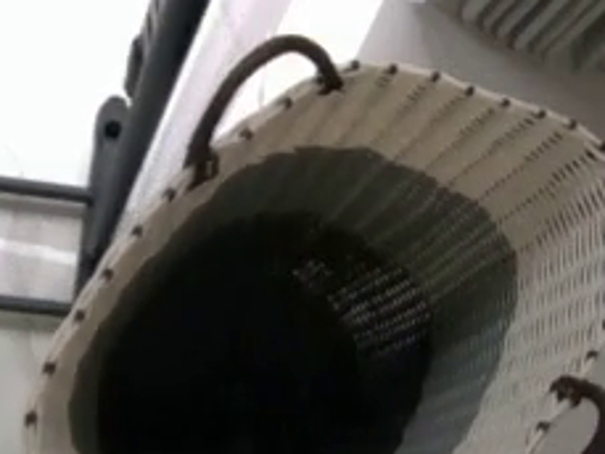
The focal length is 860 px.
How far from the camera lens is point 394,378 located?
3.452ft

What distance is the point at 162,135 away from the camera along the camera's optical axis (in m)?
1.114

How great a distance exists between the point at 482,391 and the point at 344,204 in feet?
0.821

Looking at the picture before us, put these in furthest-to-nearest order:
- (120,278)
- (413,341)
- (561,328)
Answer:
(413,341) → (561,328) → (120,278)

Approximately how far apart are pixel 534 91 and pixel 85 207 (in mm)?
706

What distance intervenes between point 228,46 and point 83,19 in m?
0.201

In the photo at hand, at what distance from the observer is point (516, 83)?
4.365 feet

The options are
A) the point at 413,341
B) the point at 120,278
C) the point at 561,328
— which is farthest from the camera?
the point at 413,341

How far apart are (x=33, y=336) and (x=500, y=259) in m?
0.550

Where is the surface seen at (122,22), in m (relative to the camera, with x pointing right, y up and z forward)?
(-0.245, 0.277, 1.142)

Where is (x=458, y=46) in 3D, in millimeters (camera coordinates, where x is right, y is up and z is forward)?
(228, 272, 1319)

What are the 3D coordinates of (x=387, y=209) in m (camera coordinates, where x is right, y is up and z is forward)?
(0.088, 0.019, 0.942)

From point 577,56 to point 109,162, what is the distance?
29.64 inches

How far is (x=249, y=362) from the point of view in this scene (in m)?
1.060

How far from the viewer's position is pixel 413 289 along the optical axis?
1.022 metres

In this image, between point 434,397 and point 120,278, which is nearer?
point 120,278

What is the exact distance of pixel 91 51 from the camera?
3.669 feet

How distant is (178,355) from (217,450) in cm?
12.4

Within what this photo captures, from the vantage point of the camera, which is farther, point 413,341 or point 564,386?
point 413,341

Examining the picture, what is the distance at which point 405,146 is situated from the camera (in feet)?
2.736

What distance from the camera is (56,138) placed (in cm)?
107.3

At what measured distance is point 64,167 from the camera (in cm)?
106.6
